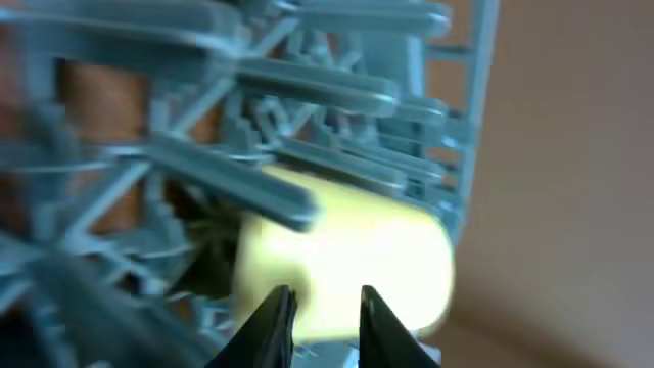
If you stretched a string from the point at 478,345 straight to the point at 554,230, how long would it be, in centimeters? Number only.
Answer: 77
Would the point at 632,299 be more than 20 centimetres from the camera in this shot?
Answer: yes
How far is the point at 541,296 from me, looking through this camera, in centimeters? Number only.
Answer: 75
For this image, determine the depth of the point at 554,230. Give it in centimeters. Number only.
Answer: 57
